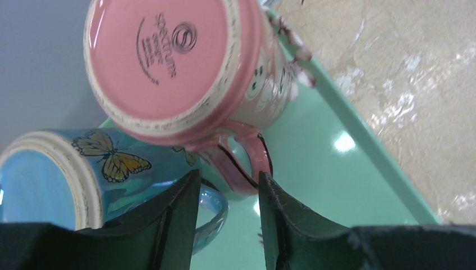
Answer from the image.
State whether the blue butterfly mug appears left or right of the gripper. left
